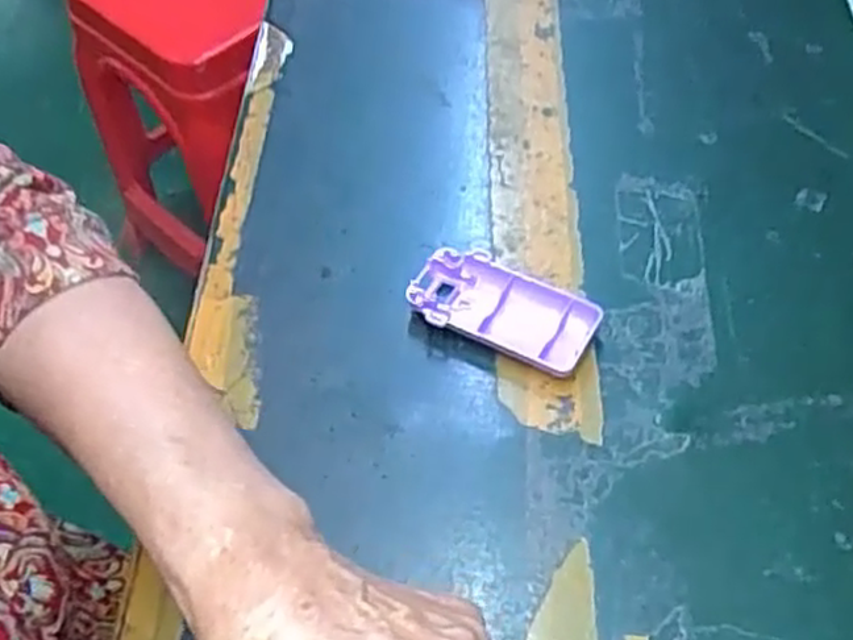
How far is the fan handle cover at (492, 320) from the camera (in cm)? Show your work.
Endpoints: (415, 277), (589, 347)
Physical span ≈ 9.5 cm
Apparent span = √((589 − 415)² + (347 − 277)²) = 188 px
Focal length ≈ 900 px
Depth = focal length × physical span ÷ apparent span = 900 × 9.5 ÷ 188 = 45.5 cm
